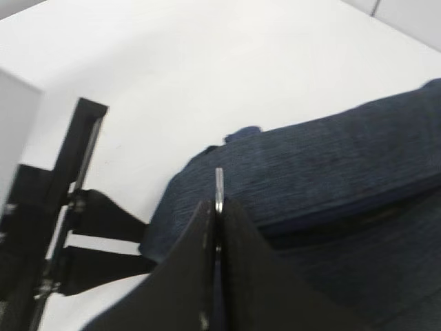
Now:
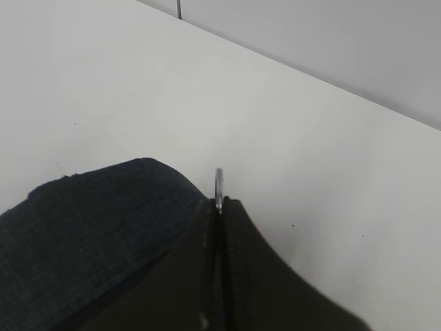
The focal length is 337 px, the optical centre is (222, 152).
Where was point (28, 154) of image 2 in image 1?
[231, 97]
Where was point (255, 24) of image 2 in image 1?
out of view
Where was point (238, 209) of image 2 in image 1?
on the gripper
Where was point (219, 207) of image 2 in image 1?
on the gripper
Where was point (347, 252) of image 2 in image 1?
out of view
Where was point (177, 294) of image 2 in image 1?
on the gripper
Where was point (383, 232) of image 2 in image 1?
out of view
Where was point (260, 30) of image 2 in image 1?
out of view
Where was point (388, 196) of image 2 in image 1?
out of view
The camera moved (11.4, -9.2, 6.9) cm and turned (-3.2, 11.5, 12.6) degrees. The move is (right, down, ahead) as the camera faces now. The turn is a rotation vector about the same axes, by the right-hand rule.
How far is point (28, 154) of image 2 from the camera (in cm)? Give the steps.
Same point in image 1: (231, 97)
Lens distortion: small
Corrected for the turn = (231, 97) rotated by (3.2, -11.5, -12.6) degrees = (148, 83)
Shift in x = 148 - 28 = 120 px
Pixels from centre = 148 - 222 = -74 px
Depth = (focal length × move right - pixels from centre × move ahead) / shift = (337 × 11.4 - (-74) × 6.9) / 120 = (3841.8 - (-510.6)) / 120 = 4352.4 / 120 = 36.3 cm
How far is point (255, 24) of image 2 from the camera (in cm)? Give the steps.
Same point in image 1: out of view, so can't triangulate
Depth ≈ 43.4 cm
